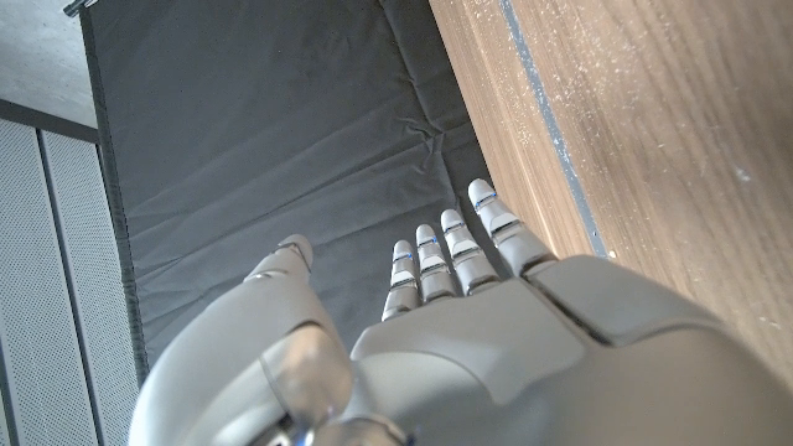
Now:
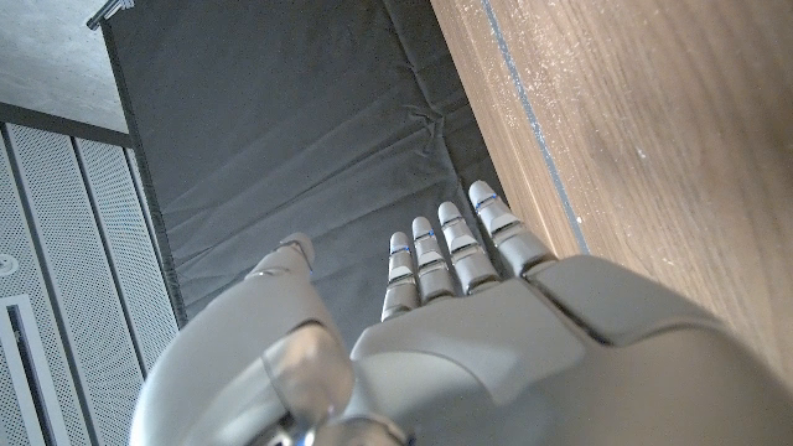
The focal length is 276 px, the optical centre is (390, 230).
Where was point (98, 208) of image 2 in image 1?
[59, 208]
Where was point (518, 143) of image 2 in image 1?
[531, 162]
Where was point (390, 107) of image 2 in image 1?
[387, 119]
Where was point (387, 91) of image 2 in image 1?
[384, 102]
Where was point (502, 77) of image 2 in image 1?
[518, 88]
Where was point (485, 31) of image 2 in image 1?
[500, 38]
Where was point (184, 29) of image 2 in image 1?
[170, 23]
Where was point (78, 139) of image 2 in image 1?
[45, 132]
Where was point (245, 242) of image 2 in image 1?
[219, 254]
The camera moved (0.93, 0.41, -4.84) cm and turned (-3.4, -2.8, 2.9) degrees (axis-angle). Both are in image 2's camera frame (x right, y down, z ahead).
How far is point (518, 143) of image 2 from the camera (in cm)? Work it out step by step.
In image 1: (531, 162)
Lens distortion: small
Without the rotation = (531, 162) rotated by (3.4, 2.8, -2.9) degrees = (547, 134)
Parallax in x = 547 - 518 = 29 px
Pixels from centre = 547 - 390 = 157 px
Depth = (focal length · move right - pixels from centre · move ahead) / parallax = (276 · 0.93 - 157 · (-4.84)) / 29 = (256.68 - (-759.88)) / 29 = 1016.56 / 29 = 35.1 cm
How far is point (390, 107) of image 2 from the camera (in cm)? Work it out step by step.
In image 1: (387, 119)
Lens distortion: small, but non-square pixels can throw off triangulation
Depth by eye ≈ 58.8 cm
